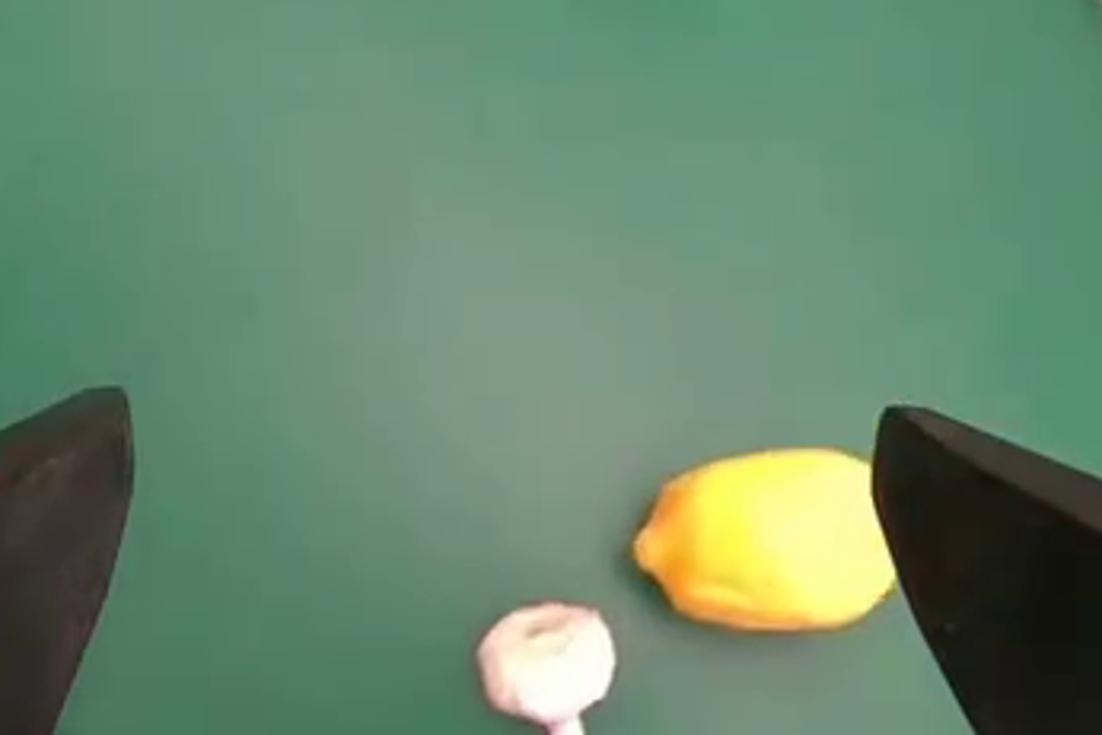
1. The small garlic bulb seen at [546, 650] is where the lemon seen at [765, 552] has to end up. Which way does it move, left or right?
Left
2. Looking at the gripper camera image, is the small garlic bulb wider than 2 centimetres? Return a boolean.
True
